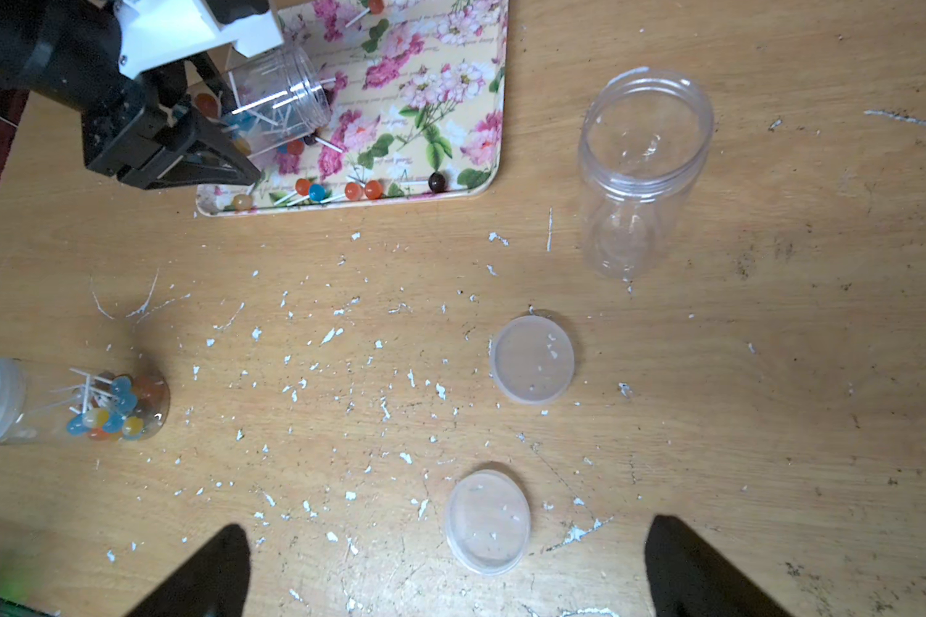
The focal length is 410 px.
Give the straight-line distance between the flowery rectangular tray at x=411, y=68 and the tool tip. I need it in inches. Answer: 14.6
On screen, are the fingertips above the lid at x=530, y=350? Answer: no
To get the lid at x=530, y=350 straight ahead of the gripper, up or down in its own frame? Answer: down
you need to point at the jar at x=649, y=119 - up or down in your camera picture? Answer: up
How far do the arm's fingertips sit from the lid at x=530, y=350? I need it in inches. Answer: 7.5
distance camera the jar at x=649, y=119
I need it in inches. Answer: 7.2
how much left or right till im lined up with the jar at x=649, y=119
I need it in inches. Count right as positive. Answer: 3.5
